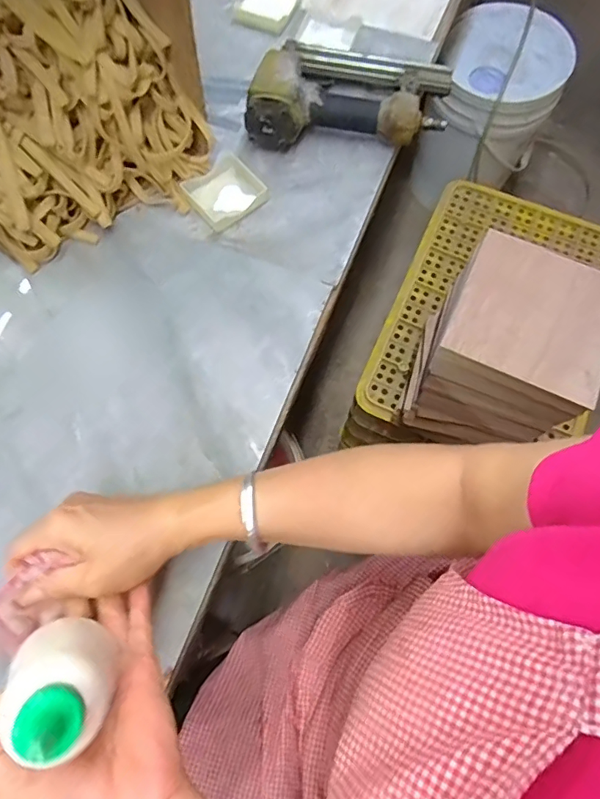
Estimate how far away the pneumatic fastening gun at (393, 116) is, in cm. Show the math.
Edge pixels: (244, 106), (447, 125)
Actual size ≈ 24.2 cm
Size in the image = √((447 − 244)² + (125 − 106)²) = 204 px
Focal length ≈ 480 px
Depth = focal length × actual size / size in the image = 480 × 24.2 / 204 = 56.9 cm
